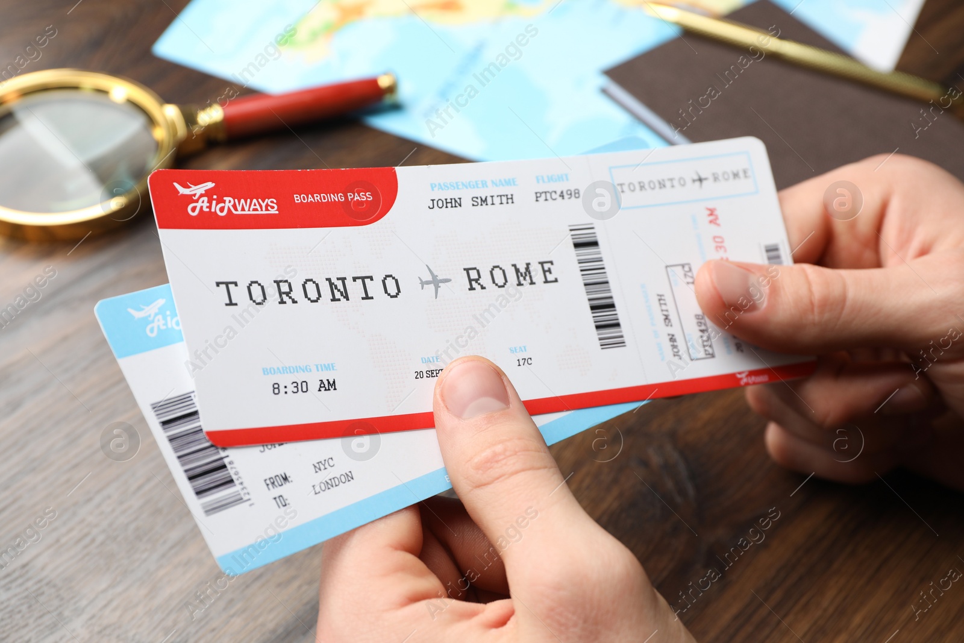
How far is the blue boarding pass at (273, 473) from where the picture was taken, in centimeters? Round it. About 24 centimeters from the camera.
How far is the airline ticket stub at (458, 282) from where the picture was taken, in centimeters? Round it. About 26 centimeters from the camera.
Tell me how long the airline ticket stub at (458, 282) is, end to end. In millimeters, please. That's around 188 millimeters.
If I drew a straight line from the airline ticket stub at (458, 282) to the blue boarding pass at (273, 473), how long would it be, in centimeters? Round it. About 8 centimeters apart.
